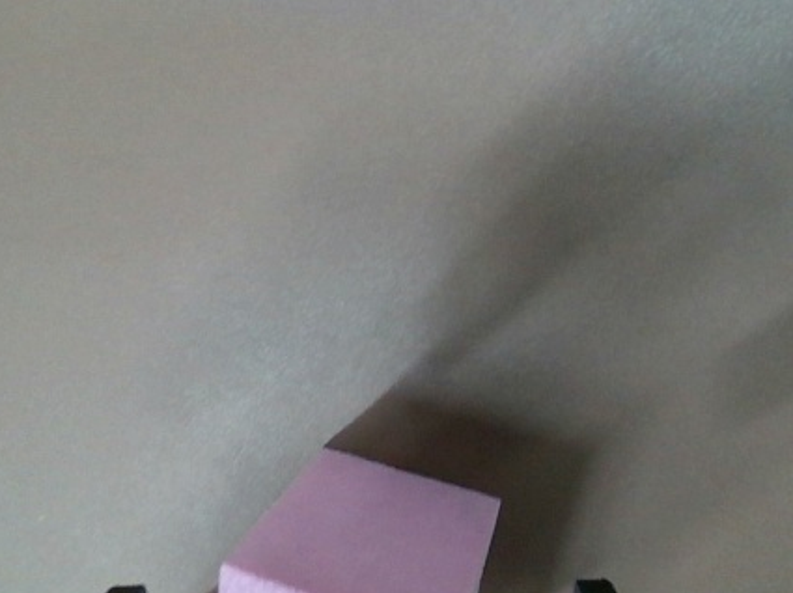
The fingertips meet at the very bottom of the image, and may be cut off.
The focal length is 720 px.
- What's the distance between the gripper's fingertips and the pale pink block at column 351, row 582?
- It's 15 mm.
